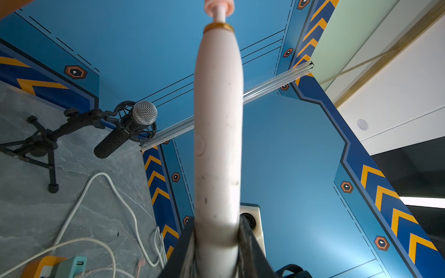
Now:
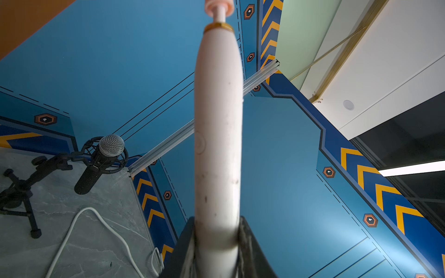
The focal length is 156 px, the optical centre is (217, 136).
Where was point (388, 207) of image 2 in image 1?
[403, 233]
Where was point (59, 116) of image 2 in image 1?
[89, 72]
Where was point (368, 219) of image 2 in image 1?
[380, 241]
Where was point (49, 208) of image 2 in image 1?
[66, 165]
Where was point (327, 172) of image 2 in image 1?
[345, 186]
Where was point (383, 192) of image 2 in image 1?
[400, 218]
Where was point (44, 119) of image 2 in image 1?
[74, 72]
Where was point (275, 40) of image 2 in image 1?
[317, 40]
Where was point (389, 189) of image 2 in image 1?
[406, 216]
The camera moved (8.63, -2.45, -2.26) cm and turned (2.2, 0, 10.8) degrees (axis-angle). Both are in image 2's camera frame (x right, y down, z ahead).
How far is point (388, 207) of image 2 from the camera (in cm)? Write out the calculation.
In image 1: (403, 233)
Lens distortion: small, but non-square pixels can throw off triangulation
Depth by eye ≈ 55.6 cm
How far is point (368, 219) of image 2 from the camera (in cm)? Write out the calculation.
In image 1: (380, 241)
Lens distortion: small, but non-square pixels can throw off triangulation
Depth by eye ≈ 56.0 cm
